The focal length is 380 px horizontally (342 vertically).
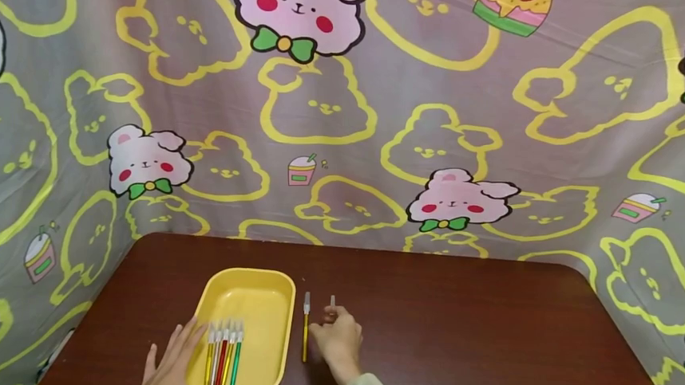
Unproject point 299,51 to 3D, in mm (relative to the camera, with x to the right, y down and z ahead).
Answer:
(-67, -246, 567)

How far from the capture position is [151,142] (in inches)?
27.95

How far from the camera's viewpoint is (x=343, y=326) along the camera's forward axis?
1.945ft

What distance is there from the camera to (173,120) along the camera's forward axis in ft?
2.171

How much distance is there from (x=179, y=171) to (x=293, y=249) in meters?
0.321

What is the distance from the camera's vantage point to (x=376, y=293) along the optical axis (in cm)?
78.6

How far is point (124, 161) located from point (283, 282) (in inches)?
15.97

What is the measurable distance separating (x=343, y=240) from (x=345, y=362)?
0.362 m

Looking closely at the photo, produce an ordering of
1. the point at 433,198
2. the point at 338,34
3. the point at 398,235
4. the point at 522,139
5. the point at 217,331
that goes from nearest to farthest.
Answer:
the point at 338,34
the point at 522,139
the point at 217,331
the point at 433,198
the point at 398,235

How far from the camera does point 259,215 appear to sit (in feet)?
2.665

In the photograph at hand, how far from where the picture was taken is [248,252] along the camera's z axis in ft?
2.839

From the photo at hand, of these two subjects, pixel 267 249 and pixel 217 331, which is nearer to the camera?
pixel 217 331

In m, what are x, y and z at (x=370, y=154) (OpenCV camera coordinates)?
(0.050, -0.077, 0.676)

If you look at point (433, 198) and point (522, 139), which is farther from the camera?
point (433, 198)

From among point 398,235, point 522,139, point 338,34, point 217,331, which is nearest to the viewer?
point 338,34

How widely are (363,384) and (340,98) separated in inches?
17.84

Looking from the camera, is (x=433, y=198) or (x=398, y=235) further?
(x=398, y=235)

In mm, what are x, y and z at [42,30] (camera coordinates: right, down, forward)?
(-393, -235, 451)

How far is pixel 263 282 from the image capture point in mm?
698

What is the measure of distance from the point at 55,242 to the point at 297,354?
43.0cm

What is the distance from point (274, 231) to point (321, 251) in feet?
0.397

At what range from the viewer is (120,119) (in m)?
0.651

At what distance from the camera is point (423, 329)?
730mm
